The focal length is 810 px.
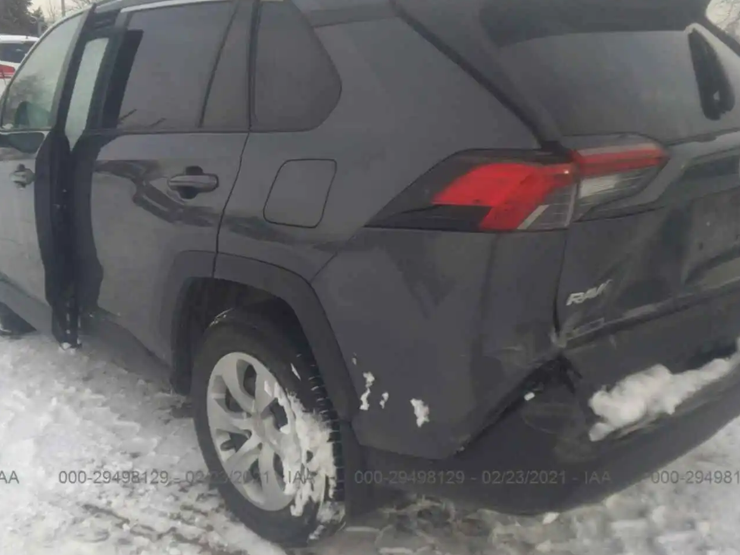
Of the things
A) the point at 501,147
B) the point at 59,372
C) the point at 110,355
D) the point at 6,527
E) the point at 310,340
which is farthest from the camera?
the point at 59,372

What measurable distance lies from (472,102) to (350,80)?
1.38 feet

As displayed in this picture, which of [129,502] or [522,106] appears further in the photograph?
[129,502]

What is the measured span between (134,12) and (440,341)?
6.90ft

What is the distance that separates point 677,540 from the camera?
2.80m

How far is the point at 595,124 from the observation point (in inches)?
82.8

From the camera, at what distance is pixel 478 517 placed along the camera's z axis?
2.97 meters

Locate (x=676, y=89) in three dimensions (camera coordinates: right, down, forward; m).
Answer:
(0.91, -0.56, 2.41)

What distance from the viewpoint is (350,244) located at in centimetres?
222

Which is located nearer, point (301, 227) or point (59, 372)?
point (301, 227)

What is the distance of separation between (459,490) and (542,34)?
1267mm

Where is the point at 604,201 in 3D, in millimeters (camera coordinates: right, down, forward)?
(590, -192, 2051)

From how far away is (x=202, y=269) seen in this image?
9.01 ft

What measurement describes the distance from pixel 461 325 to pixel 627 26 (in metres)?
1.09

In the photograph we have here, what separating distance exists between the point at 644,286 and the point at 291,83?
1216mm

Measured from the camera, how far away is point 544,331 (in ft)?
6.69

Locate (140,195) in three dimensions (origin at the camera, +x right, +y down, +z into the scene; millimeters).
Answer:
(-867, -312, 3017)

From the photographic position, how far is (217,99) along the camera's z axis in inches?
110

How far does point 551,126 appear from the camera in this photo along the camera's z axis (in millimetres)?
2022

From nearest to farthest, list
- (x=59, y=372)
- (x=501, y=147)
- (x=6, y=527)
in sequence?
1. (x=501, y=147)
2. (x=6, y=527)
3. (x=59, y=372)

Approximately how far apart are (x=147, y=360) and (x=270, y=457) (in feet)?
2.71

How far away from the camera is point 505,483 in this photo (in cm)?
216

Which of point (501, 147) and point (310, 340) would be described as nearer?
point (501, 147)
